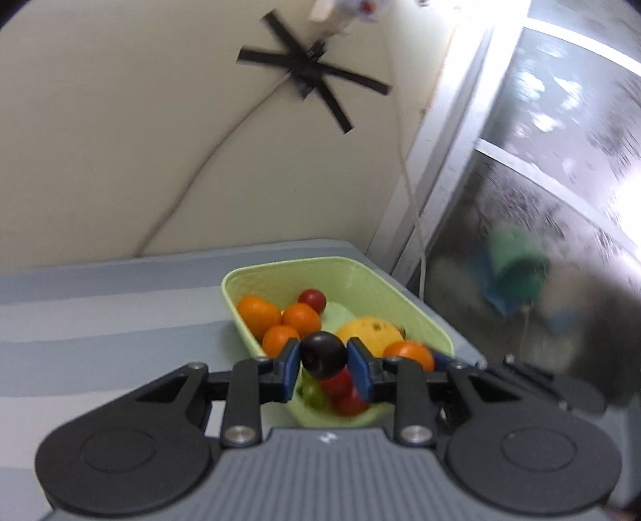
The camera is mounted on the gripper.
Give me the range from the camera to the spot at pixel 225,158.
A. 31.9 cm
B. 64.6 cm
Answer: A
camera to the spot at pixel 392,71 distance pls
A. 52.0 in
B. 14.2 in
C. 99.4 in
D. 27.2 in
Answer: B
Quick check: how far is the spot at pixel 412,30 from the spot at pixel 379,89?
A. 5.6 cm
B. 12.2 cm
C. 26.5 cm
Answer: B
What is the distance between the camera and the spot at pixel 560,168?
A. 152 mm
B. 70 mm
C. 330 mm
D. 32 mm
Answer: C
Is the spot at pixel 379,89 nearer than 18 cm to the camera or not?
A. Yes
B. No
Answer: B
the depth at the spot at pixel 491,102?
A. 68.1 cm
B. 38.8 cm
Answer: B
